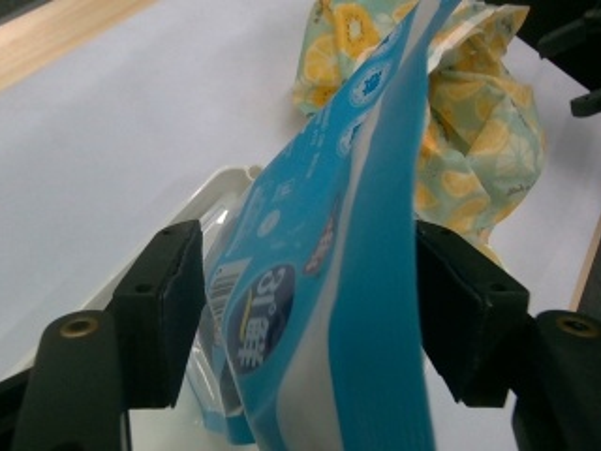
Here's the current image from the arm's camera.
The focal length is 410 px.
Input: Distance of the point at (x=14, y=177) relative to the point at (x=476, y=429)?
[A] 0.408 m
[B] 0.197 m
[C] 0.845 m
Output: A
Input: how far away is the point at (x=224, y=113) from the point at (x=53, y=339)
[A] 0.333 m
[B] 0.645 m
Output: A
Input: Depth reading at the point at (x=224, y=113)?
[A] 0.370 m
[B] 0.580 m
Output: A
Input: The point at (x=476, y=429) vs the point at (x=511, y=346): is the first one farther from the camera?
[A] No
[B] Yes
Output: B
Input: Looking at this photo, is the point at (x=36, y=226) or the point at (x=256, y=151) farther from where the picture was taken?
[A] the point at (x=256, y=151)
[B] the point at (x=36, y=226)
Output: A
Input: Please tell me the depth of the point at (x=14, y=177) as seen from the camera.
[A] 1.101 m
[B] 0.286 m
[C] 0.702 m
[D] 0.448 m
Output: B
